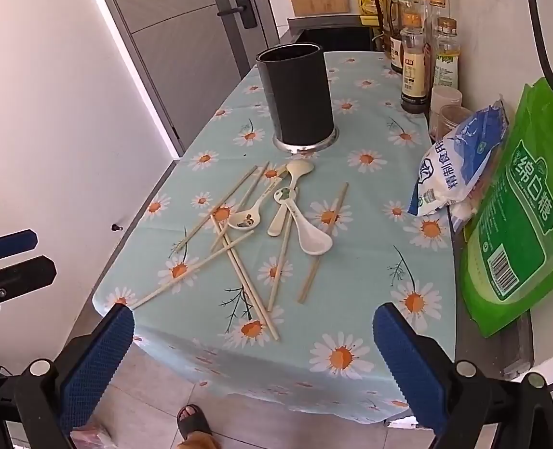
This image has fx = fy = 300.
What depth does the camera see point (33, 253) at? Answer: approximately 110.7 centimeters
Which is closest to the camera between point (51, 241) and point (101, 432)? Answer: point (101, 432)
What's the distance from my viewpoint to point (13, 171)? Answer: approximately 95.8 centimeters
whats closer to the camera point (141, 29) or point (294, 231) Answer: point (294, 231)
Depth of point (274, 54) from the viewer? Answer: approximately 44.4 centimeters
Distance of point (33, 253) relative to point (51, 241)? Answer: approximately 12.7 centimeters
